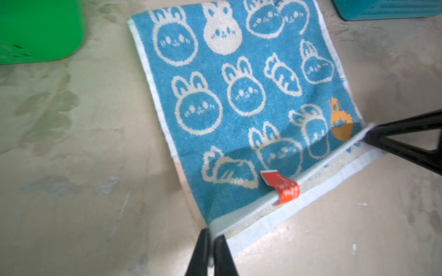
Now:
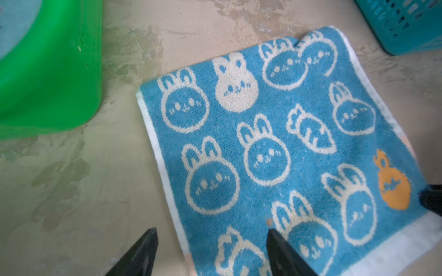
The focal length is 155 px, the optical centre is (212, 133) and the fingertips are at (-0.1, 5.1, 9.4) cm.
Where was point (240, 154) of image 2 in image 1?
[224, 89]
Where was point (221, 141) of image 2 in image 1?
[208, 76]
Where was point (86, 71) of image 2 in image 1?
out of view
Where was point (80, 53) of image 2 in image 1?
out of view
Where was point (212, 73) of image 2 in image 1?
[201, 15]
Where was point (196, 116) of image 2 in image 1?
[186, 53]
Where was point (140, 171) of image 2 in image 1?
[132, 103]
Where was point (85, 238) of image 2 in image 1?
[81, 162]
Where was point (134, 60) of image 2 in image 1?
[116, 0]
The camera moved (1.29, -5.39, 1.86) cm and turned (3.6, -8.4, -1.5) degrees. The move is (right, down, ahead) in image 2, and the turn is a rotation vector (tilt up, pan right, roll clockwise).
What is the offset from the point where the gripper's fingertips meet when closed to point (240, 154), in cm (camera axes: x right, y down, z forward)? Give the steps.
In image 1: (224, 89)
Lens distortion: small, but non-square pixels can throw off triangulation
Depth by eye ≈ 15.4 cm
Right of the camera = (x - centre x) · depth / focal length = (240 - 212) · 15.4 / 155 = 2.8 cm
Down from the camera = (y - centre y) · depth / focal length = (154 - 133) · 15.4 / 155 = 2.1 cm
From the fingertips = (right, down, depth) - fingertips = (2.8, 2.1, 15.4) - (-0.1, 5.1, 9.4) = (2.9, -3.0, 6.0) cm
Between the fingers? no
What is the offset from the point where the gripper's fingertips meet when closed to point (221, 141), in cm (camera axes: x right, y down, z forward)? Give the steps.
In image 1: (208, 76)
Lens distortion: small, but non-square pixels can throw off triangulation
Depth by eye ≈ 15.6 cm
Right of the camera = (x - centre x) · depth / focal length = (221 - 212) · 15.6 / 155 = 0.9 cm
Down from the camera = (y - centre y) · depth / focal length = (141 - 133) · 15.6 / 155 = 0.8 cm
From the fingertips = (right, down, depth) - fingertips = (0.9, 0.8, 15.6) - (-0.1, 5.1, 9.4) = (1.0, -4.3, 6.2) cm
Between the fingers? no
